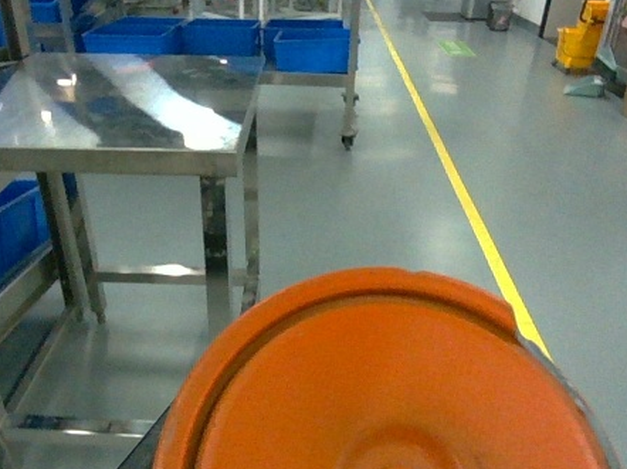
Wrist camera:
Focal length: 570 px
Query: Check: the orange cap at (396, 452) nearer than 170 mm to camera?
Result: Yep.
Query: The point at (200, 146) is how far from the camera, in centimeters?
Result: Depth: 80.9 cm.
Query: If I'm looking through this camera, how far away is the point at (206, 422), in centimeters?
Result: Its depth is about 6.8 cm.
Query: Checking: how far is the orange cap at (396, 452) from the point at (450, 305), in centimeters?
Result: My estimate is 2.0 cm.
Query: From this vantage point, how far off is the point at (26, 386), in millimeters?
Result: About 1330 mm from the camera.
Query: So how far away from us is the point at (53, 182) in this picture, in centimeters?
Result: 141.8 cm, roughly.
